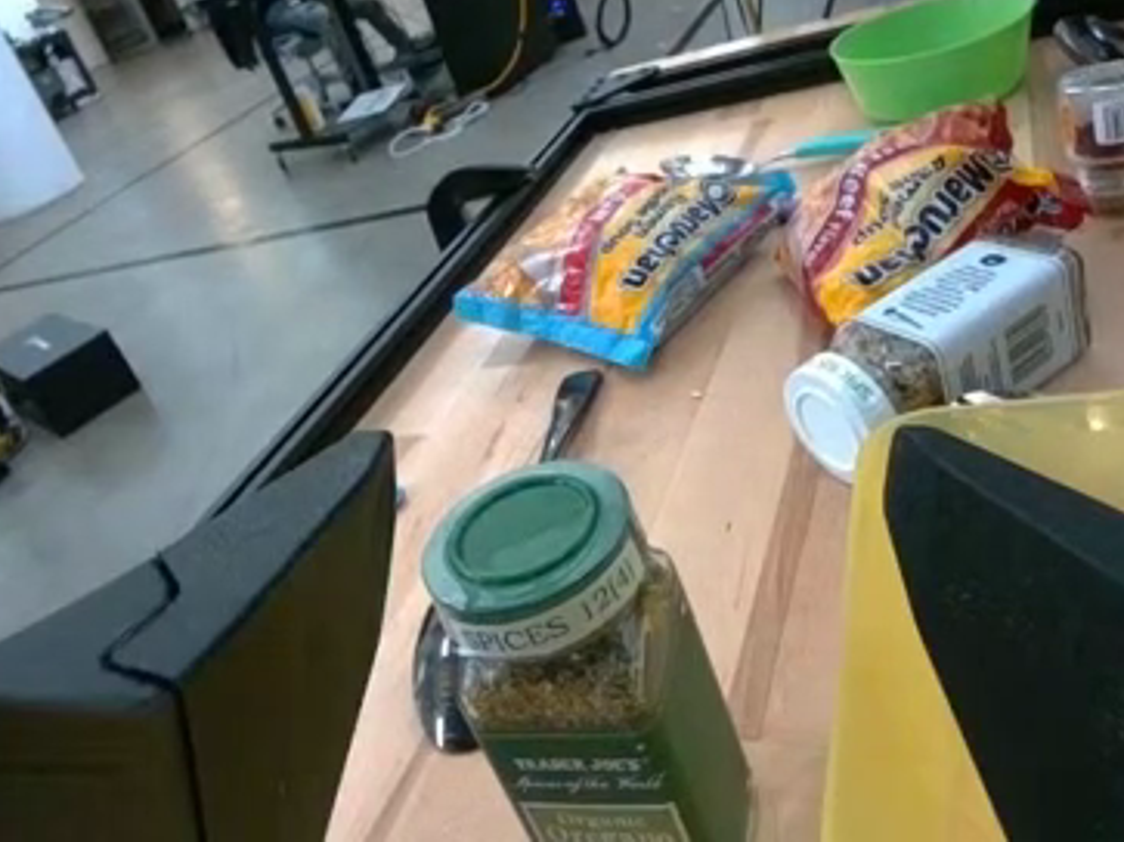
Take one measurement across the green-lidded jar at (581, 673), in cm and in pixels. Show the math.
Physical size ≈ 5.3 cm
Opposite edges: (469, 716), (698, 630)
Apparent size = √((698 - 469)² + (716 - 630)²) = 245 px
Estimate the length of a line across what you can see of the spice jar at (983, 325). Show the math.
Physical size ≈ 11.5 cm
Opposite edges: (799, 437), (1083, 266)
Apparent size = √((1083 - 799)² + (437 - 266)²) = 332 px
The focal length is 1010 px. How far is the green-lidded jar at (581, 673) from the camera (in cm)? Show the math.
Distance = focal length · physical size / apparent size = 1010 · 5.3 / 245 = 21.8 cm
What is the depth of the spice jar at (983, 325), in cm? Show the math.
Distance = focal length · physical size / apparent size = 1010 · 11.5 / 332 = 35.0 cm
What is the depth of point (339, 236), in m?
3.816
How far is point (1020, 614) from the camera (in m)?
0.081
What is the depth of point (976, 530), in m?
0.087
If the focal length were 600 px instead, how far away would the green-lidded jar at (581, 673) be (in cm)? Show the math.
Distance = focal length · physical size / apparent size = 600 · 5.3 / 245 = 13.0 cm
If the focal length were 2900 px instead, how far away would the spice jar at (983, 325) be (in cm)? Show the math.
Distance = focal length · physical size / apparent size = 2900 · 11.5 / 332 = 100.5 cm
